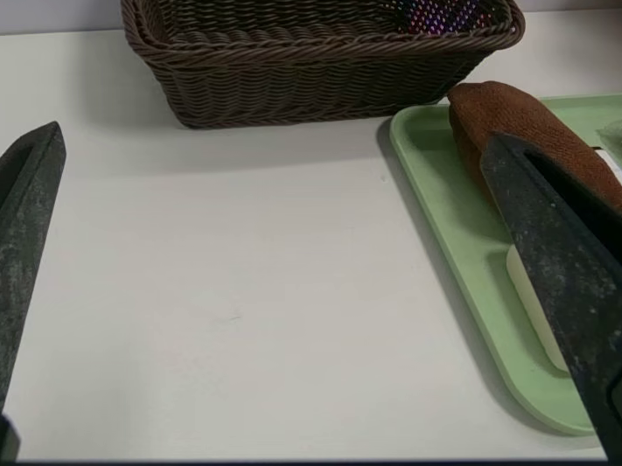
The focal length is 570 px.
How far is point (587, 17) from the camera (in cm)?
61.7
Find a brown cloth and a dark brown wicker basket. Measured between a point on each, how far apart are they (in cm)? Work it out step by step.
Brown cloth: pixel (492, 110), depth ≈ 40.3 cm
Dark brown wicker basket: pixel (317, 18), depth ≈ 57.3 cm
Difference across the image ≈ 14.7 cm
Depth difference = 57.3 - 40.3 = 17.0 cm
Distance = sqrt(difference across the image^2 + depth difference^2) = sqrt(14.7^2 + 17.0^2) = 22.5 cm
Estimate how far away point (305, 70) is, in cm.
41.4
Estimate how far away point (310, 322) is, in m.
0.35
